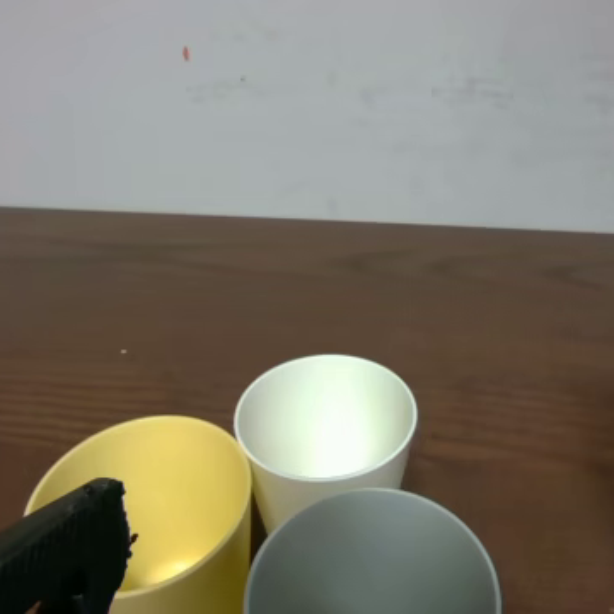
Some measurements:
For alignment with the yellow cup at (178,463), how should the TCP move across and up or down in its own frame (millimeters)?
Left 84 millimeters; down 87 millimeters
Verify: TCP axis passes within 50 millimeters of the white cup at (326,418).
Nope
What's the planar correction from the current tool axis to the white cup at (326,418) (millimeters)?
Left 26 millimeters; down 97 millimeters
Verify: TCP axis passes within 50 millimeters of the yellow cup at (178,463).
Nope
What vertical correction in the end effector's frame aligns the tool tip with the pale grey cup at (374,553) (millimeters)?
Down 101 millimeters
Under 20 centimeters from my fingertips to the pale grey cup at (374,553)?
Yep
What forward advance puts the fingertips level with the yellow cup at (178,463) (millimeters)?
~107 millimeters
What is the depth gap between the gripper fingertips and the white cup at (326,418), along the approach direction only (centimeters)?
~15.1 centimeters
